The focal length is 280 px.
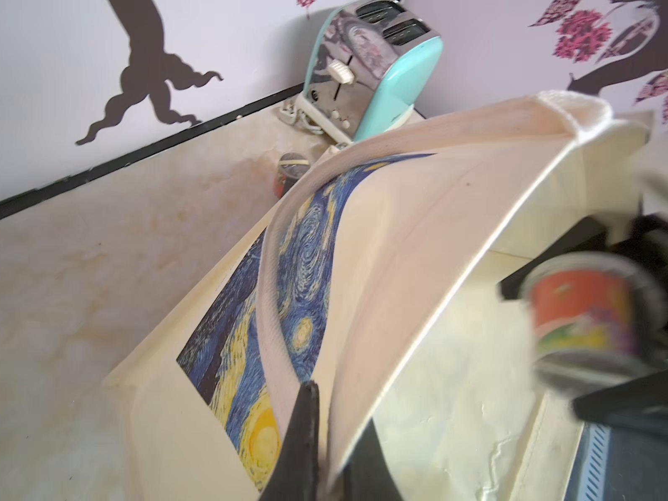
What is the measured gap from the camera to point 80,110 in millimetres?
356

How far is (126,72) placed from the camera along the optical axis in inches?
14.63

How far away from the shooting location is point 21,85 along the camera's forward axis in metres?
0.298

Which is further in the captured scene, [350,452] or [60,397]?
[60,397]

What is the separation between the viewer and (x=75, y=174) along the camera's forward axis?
39.8cm

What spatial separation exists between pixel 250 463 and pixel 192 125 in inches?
20.92

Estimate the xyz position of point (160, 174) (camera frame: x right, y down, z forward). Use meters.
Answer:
(-0.274, -0.113, 0.428)

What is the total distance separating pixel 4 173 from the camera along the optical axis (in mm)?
334

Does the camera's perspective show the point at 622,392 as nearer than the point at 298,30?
Yes

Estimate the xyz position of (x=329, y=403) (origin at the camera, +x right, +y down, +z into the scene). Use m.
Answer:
(-0.002, 0.041, 0.083)

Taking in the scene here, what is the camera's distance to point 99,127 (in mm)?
388

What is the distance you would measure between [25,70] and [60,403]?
1.126ft

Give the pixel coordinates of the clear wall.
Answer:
[631, 25]

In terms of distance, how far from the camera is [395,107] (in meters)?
0.565

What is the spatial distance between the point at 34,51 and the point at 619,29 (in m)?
0.885

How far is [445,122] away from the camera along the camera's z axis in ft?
0.425

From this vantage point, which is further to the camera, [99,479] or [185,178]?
[185,178]

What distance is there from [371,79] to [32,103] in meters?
0.463

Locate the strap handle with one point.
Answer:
(269,276)
